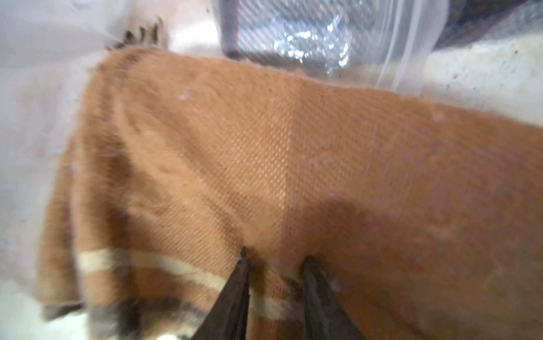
| depth of the brown striped scarf | 9 cm |
| the brown striped scarf horizontal side vs hand | left |
